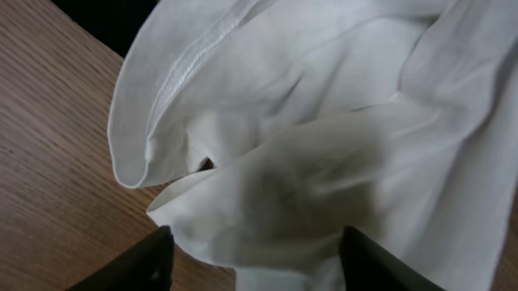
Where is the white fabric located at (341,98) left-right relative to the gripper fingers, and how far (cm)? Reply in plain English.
Centering the tool tip on the white fabric located at (341,98) calls for a sideways translation of 4.0 centimeters to the right.
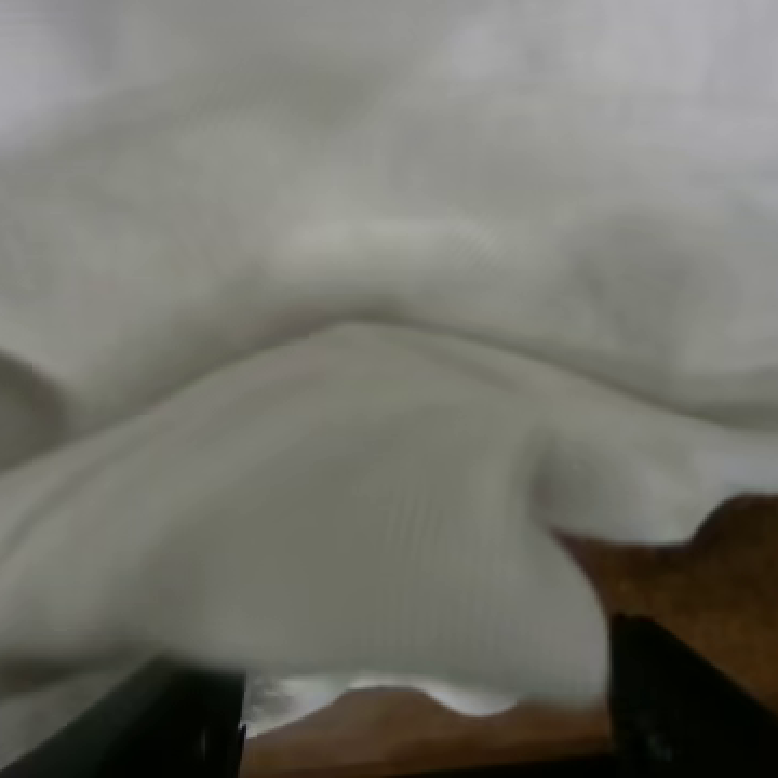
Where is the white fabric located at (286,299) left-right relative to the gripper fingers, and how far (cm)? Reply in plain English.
Centering the tool tip on the white fabric located at (286,299) calls for a sideways translation of 1.4 centimeters to the left.
